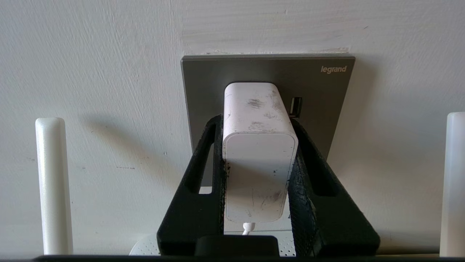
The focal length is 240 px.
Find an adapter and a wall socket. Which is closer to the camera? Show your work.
Adapter: pixel (258, 146), depth ≈ 9.4 cm
Wall socket: pixel (320, 98), depth ≈ 12.8 cm
Compare the depths: 9.4 < 12.8
Closer to the camera: adapter
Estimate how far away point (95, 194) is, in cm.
17.5
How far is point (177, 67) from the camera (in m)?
0.126
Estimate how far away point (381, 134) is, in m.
0.150
